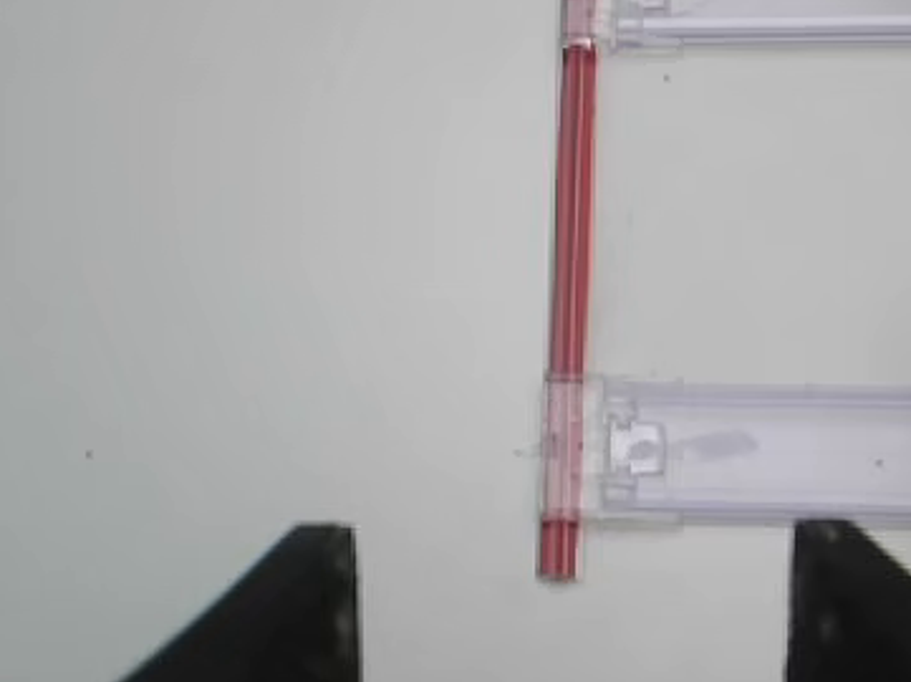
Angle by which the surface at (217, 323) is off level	0°
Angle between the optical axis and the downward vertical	22°
